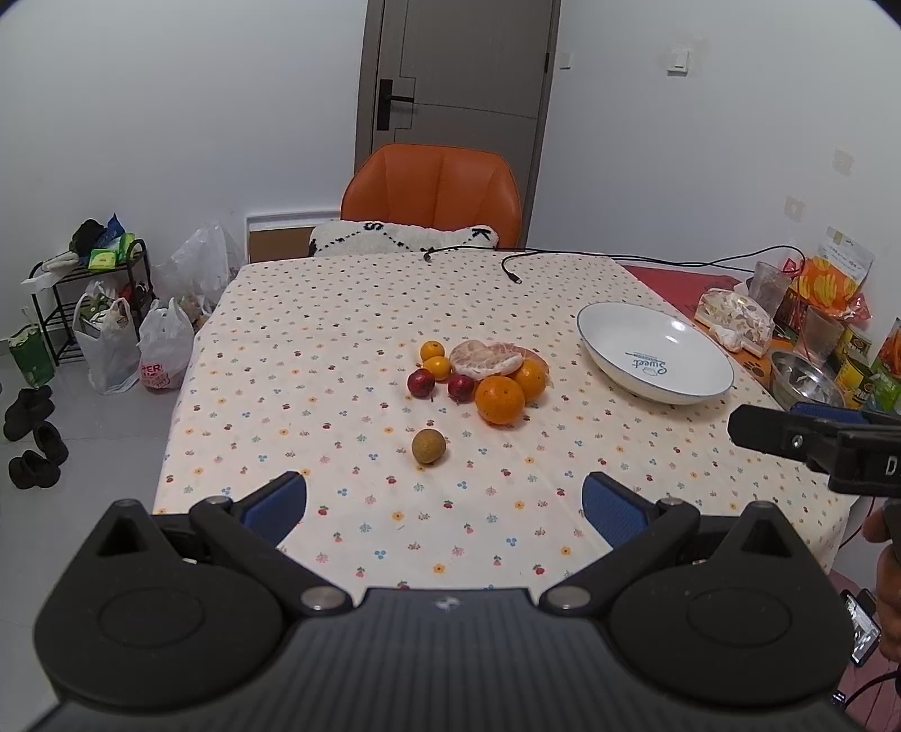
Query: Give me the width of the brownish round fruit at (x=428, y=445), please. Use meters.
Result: 0.028m.
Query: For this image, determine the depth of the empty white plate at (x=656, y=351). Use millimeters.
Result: 501mm.
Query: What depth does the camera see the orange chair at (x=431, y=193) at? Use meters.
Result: 1.082m.
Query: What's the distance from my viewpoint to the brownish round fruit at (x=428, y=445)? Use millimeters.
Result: 315mm.
